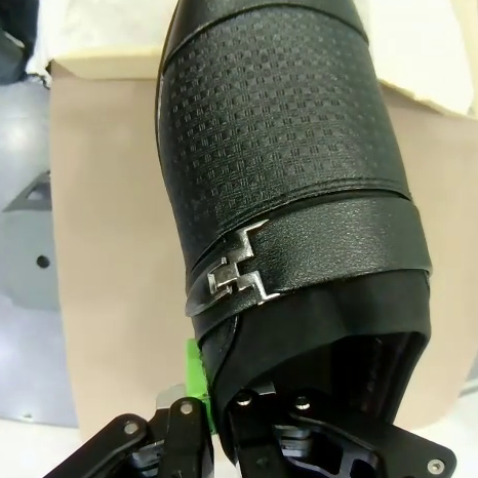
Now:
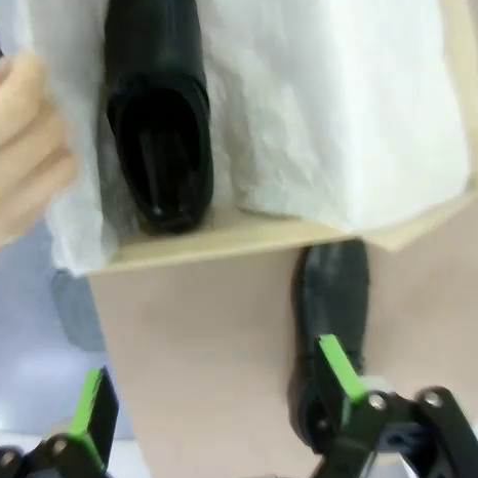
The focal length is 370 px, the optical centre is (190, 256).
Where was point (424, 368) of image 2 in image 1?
hidden
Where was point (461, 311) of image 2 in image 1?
[453, 254]
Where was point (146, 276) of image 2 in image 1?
[123, 145]
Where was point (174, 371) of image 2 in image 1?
[136, 278]
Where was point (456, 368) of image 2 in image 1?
[445, 324]
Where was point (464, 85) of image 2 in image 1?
[462, 24]
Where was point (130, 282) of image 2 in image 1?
[103, 151]
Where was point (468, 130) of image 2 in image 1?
[466, 63]
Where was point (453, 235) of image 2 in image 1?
[450, 165]
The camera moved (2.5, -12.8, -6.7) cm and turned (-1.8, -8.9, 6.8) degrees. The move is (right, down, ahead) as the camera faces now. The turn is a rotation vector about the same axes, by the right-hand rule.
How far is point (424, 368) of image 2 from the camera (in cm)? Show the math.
In image 1: hidden, so can't triangulate
Depth by eye ~ 42.6 cm
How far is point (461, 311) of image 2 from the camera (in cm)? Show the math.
In image 1: (453, 254)
Lens distortion: too large to triangulate
Depth by eye ~ 39.3 cm
